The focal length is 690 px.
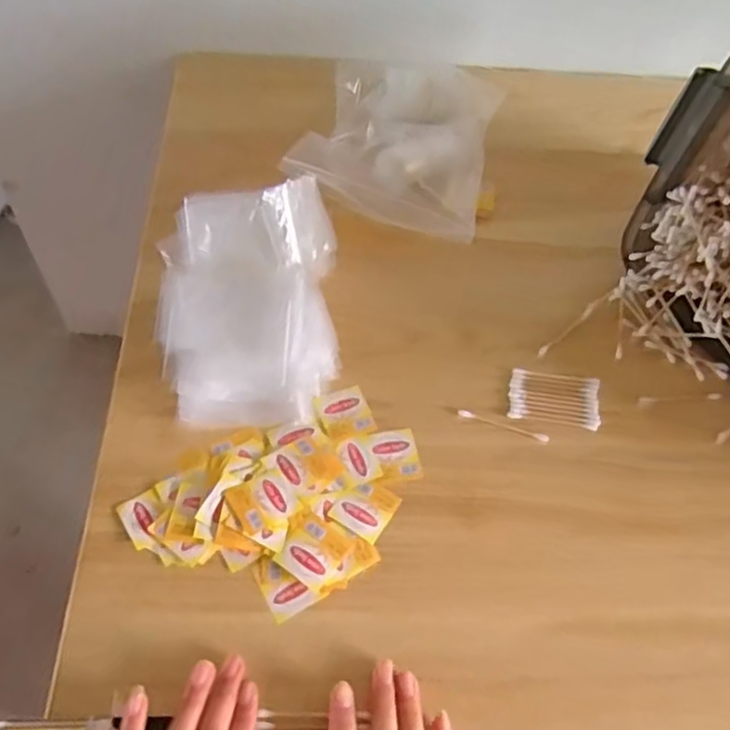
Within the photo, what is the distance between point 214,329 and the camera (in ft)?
1.755

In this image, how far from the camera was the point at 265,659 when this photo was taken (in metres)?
0.436

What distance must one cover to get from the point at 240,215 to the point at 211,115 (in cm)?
19.0

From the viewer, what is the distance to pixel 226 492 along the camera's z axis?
490 mm

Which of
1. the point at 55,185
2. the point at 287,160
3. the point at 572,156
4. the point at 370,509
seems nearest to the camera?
the point at 370,509

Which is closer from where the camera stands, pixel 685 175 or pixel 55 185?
pixel 685 175

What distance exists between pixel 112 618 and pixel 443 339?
0.326 meters

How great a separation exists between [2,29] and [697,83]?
721mm

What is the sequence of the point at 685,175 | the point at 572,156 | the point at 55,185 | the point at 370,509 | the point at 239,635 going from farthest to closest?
the point at 55,185
the point at 572,156
the point at 685,175
the point at 370,509
the point at 239,635

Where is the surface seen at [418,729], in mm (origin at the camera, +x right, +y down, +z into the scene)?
(32, 218, 413)

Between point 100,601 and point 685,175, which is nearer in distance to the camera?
point 100,601

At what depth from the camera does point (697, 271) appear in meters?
0.572

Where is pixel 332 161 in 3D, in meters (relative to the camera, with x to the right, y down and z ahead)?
(-0.030, -0.189, 0.643)

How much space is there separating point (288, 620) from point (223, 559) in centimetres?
6.1

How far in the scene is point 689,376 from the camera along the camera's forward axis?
1.909ft

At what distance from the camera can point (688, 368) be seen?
23.02 inches

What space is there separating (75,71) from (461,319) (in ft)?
1.907

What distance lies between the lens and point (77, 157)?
909mm

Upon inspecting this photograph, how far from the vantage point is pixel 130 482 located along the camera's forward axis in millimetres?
502

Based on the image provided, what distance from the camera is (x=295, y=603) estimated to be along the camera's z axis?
0.459 m

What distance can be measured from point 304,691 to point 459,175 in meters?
0.460

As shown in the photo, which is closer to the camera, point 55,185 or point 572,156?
point 572,156

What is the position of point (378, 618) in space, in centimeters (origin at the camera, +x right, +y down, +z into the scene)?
(0.9, 16.6, 45.3)
